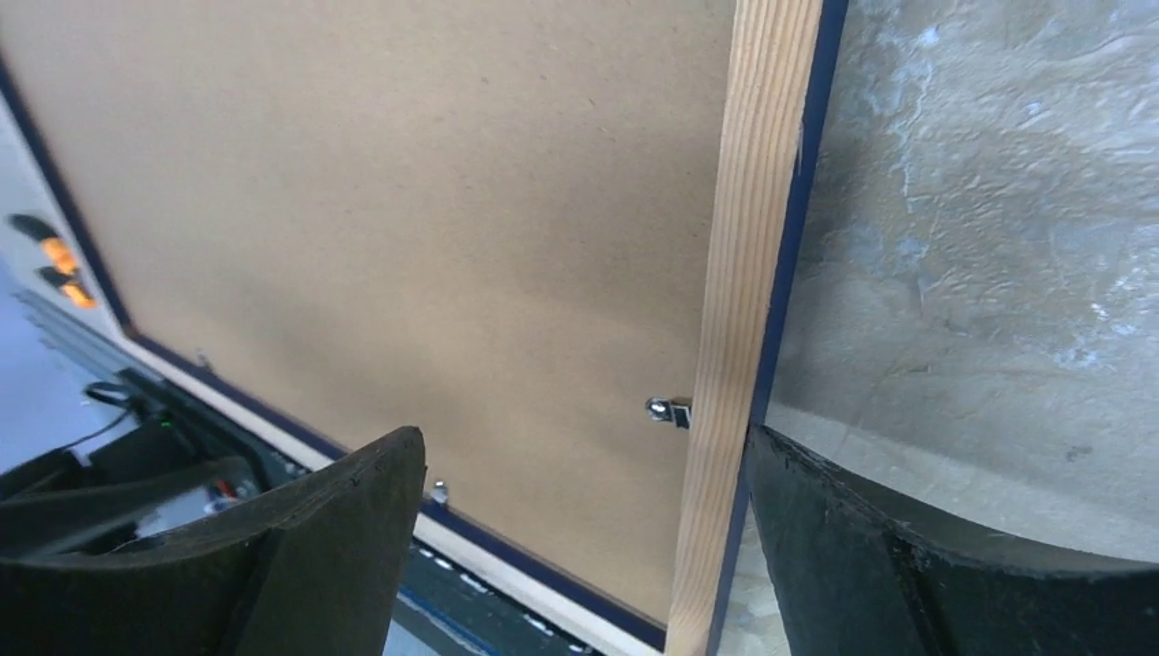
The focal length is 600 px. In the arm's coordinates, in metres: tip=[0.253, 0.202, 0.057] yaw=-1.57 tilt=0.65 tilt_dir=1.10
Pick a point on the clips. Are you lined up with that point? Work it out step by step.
Clips: at (666, 406)
Going straight down, the gripper lands at: (656, 370)
Gap right in the image ≈ 0.004 m
Gap up in the image ≈ -0.011 m
Image right, in the arm's axes = (cos(yaw), sin(yaw)) = (cos(-1.57), sin(-1.57)) = (0.001, -1.000)
Image up, in the arm's axes = (-sin(yaw), cos(yaw)) = (1.000, 0.001)
Move = gap right · image right + gap up · image up = 0.004 · (0.001, -1.000) + (-0.011) · (1.000, 0.001) = (-0.011, -0.004) m
New position = tip + move = (0.253, 0.202) + (-0.011, -0.004) = (0.242, 0.198) m
Length of the move = √((-0.011)² + (-0.004)²) = 0.012 m
Lined up (within 0.02 m)? 0.012 < 0.02, so yes
